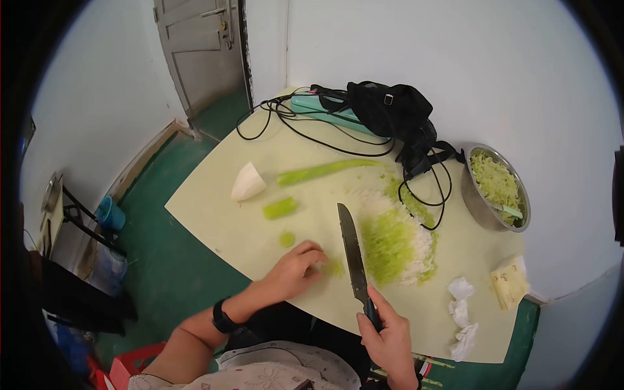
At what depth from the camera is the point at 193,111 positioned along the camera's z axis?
116.9cm

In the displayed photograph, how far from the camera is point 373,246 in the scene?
1.212 feet

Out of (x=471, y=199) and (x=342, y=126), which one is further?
(x=342, y=126)

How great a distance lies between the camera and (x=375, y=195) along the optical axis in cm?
42.1

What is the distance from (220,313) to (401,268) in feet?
1.098

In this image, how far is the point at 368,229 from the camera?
1.277 ft

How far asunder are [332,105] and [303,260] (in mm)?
423

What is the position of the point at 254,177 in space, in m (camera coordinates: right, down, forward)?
(-0.140, -0.038, 0.379)

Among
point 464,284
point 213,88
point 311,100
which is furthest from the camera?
point 213,88

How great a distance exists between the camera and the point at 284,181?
1.381ft

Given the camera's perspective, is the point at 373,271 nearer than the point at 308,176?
Yes

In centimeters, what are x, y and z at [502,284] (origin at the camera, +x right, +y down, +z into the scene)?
(44.4, 22.0, 31.0)

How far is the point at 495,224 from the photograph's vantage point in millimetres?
375

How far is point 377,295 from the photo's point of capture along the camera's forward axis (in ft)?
0.788

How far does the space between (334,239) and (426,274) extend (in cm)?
20.8

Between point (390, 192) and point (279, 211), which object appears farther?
point (390, 192)

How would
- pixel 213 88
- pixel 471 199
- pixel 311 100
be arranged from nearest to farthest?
pixel 471 199, pixel 311 100, pixel 213 88

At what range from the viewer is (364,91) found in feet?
1.161

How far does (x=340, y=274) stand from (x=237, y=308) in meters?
0.191

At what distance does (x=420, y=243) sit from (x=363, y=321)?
0.193 metres

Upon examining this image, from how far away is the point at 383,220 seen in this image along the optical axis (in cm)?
37.7

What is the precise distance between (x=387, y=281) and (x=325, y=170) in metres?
0.275

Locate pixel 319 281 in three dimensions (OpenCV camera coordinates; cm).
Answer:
(-1.0, 15.5, 34.5)
